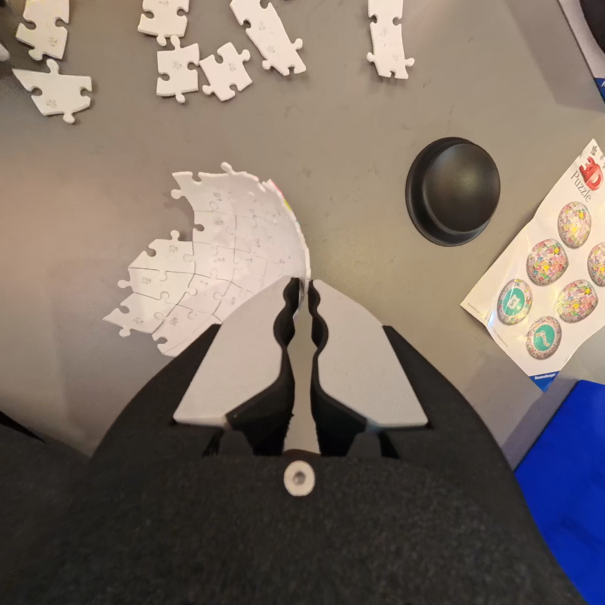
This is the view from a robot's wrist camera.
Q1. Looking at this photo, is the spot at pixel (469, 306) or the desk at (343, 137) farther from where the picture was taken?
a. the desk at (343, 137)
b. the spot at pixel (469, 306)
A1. b. the spot at pixel (469, 306)

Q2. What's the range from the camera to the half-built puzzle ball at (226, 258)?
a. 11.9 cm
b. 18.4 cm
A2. b. 18.4 cm

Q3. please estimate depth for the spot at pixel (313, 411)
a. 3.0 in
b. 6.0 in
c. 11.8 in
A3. a. 3.0 in

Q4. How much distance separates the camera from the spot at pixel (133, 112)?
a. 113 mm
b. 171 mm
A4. b. 171 mm

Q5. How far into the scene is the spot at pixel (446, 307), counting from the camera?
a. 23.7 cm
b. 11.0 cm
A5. a. 23.7 cm

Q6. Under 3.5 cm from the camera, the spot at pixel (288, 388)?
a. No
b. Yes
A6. a. No

